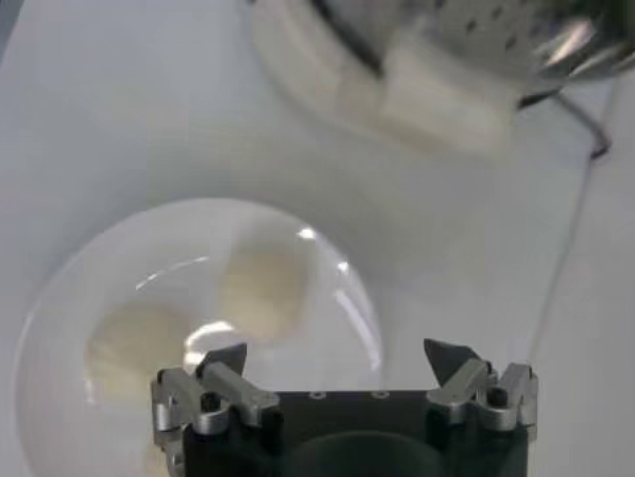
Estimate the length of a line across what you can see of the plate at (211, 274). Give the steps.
Physical span ≈ 29.4 cm
Opposite edges: (16, 408), (346, 260)
Apparent span = √((346 - 16)² + (408 - 260)²) = 362 px
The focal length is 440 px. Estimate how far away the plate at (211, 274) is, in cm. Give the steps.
Distance from the camera = focal length · physical span / apparent span = 440 · 29.4 / 362 = 35.7 cm
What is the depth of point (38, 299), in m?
0.331
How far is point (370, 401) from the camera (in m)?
0.158
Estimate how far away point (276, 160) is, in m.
0.408
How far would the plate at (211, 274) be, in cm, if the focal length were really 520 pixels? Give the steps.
Distance from the camera = focal length · physical span / apparent span = 520 · 29.4 / 362 = 42.2 cm
